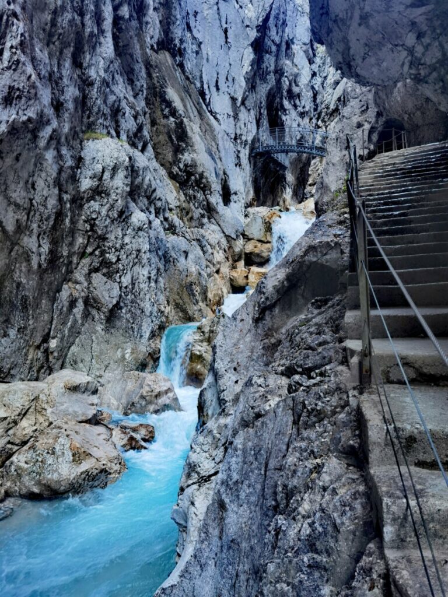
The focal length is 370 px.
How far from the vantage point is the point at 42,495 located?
735 cm

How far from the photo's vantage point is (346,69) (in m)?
8.66

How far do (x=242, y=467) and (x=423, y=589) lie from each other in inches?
68.7

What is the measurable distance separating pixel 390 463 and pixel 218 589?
1.67 metres

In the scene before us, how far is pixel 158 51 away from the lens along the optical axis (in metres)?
20.7

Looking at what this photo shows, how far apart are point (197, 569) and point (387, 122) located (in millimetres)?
13706

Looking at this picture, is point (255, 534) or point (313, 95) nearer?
point (255, 534)

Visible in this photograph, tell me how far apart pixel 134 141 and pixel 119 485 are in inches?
586

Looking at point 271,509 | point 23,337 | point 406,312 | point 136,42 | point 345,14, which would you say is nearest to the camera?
point 271,509

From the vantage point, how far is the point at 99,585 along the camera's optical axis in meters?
5.48

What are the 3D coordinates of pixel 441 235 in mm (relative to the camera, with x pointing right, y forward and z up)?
(2675, 4551, 772)

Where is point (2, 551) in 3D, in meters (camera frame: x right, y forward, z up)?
(-3.73, 6.21, -4.25)

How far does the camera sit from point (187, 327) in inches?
604

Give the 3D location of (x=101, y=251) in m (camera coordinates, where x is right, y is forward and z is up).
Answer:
(-4.65, 13.99, 1.78)

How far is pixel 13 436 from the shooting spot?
8.05 meters

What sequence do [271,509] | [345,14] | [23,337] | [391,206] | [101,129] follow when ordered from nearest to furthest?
[271,509] < [391,206] < [345,14] < [23,337] < [101,129]

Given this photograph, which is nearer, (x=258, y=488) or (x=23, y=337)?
(x=258, y=488)

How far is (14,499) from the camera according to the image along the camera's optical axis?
7305 millimetres

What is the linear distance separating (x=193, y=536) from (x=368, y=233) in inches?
169

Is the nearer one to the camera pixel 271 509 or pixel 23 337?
pixel 271 509

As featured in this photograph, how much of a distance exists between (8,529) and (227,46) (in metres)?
28.8

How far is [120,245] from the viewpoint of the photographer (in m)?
14.4

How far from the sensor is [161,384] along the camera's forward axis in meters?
11.9
